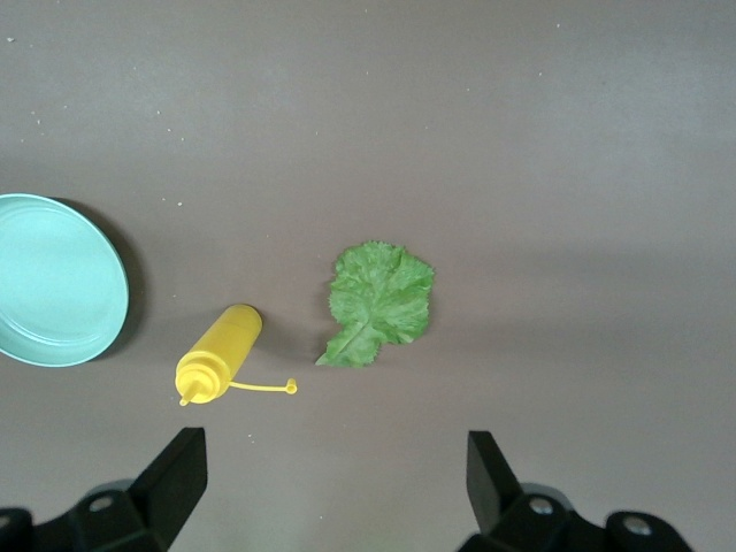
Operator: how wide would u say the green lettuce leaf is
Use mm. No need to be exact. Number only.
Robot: 111
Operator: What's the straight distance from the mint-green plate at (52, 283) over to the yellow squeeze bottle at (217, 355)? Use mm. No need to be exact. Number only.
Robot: 269
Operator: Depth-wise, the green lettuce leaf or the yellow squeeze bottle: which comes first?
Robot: yellow squeeze bottle
